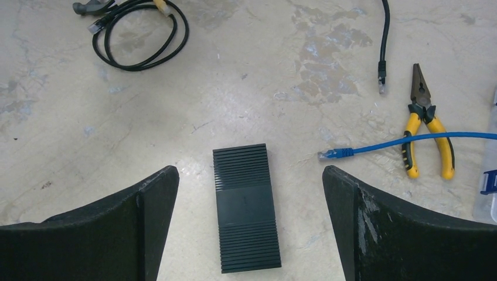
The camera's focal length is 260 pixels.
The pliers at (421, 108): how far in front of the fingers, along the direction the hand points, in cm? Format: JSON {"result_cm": 17.4}
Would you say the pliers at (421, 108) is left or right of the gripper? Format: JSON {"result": "right"}
